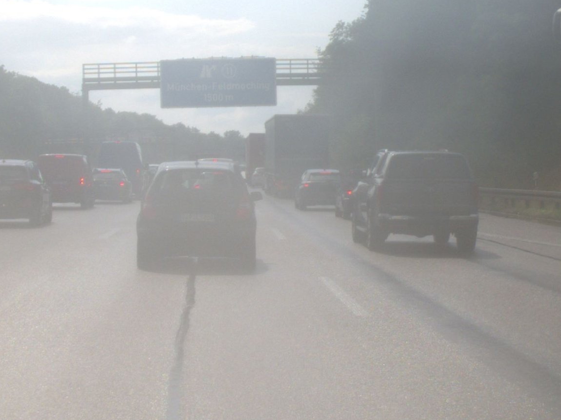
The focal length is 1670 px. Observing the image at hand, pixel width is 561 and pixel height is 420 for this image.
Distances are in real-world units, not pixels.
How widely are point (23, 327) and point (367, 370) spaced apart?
13.4 feet

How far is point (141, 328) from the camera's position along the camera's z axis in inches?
609

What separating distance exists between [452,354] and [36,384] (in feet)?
11.4

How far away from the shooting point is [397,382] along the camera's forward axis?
11554mm

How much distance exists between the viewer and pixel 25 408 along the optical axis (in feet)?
33.9

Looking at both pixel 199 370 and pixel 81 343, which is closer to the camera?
pixel 199 370

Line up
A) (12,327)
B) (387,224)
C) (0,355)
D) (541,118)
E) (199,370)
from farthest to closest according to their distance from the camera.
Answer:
1. (541,118)
2. (387,224)
3. (12,327)
4. (0,355)
5. (199,370)

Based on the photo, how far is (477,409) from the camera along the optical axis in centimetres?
1036

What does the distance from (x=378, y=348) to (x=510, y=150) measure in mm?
64774

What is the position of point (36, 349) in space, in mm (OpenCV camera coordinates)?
(-1978, 1127, 13527)

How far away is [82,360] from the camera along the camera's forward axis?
12917 mm

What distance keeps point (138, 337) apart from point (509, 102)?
63.1 meters

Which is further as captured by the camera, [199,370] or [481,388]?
[199,370]

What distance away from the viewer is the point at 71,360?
12984 millimetres

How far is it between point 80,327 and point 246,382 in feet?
13.9

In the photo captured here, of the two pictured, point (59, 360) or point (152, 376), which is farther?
point (59, 360)

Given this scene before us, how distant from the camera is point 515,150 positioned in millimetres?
75283

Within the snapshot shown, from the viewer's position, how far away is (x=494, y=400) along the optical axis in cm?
1086

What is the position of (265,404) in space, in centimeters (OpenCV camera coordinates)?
(-10, 122, 1058)

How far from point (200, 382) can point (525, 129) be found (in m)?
65.0

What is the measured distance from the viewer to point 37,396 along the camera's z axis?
11117 millimetres

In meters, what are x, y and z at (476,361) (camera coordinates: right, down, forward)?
(1.52, 1.17, 13.10)

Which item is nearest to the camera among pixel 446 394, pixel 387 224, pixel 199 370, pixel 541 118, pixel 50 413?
pixel 50 413
